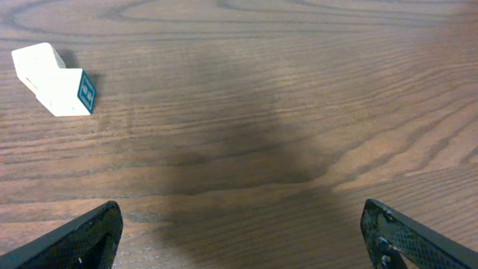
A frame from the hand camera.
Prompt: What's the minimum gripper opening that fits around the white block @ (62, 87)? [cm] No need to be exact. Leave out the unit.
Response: 3

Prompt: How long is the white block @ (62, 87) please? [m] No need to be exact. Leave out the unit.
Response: 0.08

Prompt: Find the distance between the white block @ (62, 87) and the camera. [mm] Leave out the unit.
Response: 196

